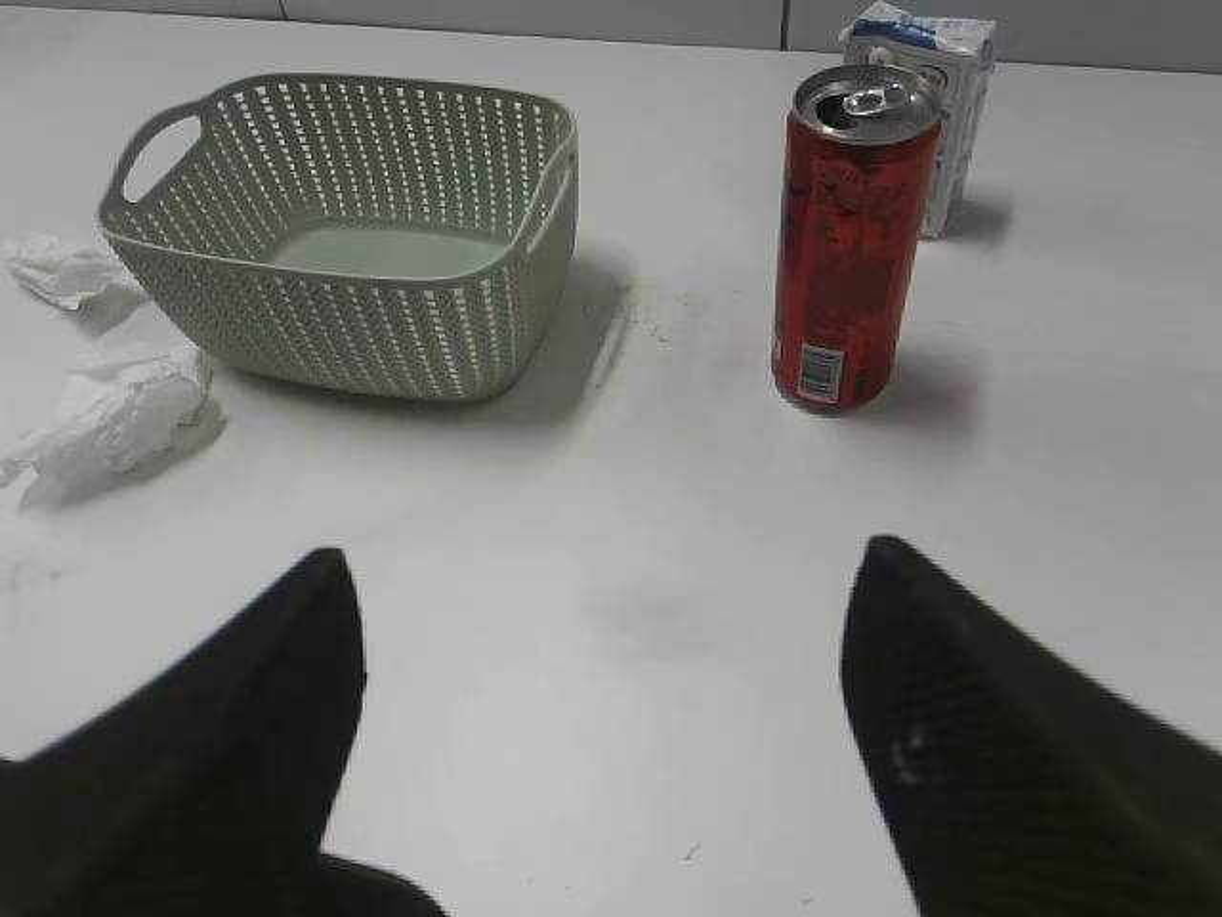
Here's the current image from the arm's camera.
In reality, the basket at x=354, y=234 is two hundred nine millimetres wide.
